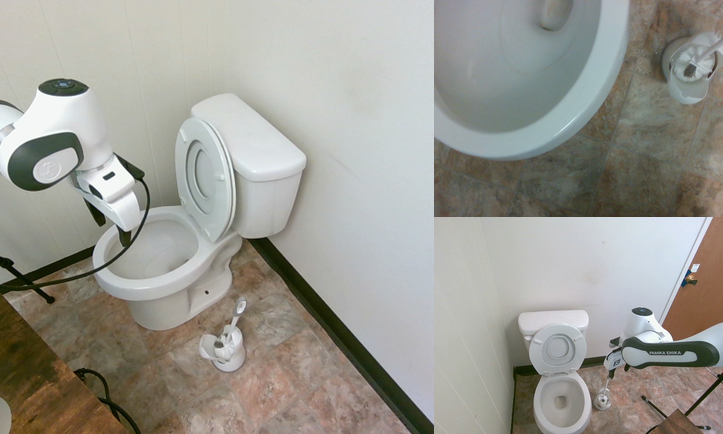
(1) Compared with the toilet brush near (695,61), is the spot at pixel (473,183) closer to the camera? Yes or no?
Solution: No.
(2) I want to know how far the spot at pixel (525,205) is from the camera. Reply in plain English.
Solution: Measured from the camera, the spot at pixel (525,205) is 35.8 inches away.
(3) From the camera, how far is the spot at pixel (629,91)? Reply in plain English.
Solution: Measured from the camera, the spot at pixel (629,91) is 34.8 inches away.
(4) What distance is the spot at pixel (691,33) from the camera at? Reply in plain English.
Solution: Looking through the camera, the spot at pixel (691,33) is about 34.5 inches away.
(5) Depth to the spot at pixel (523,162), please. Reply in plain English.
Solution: The spot at pixel (523,162) sits 35.9 inches from the camera.
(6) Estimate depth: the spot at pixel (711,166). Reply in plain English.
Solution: Seen from the camera, the spot at pixel (711,166) lies at a depth of 34.0 inches.
